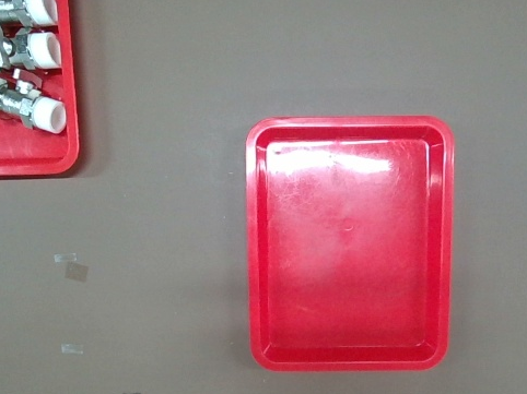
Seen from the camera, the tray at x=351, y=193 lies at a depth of 0.57 m.
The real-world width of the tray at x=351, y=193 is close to 0.26 m.
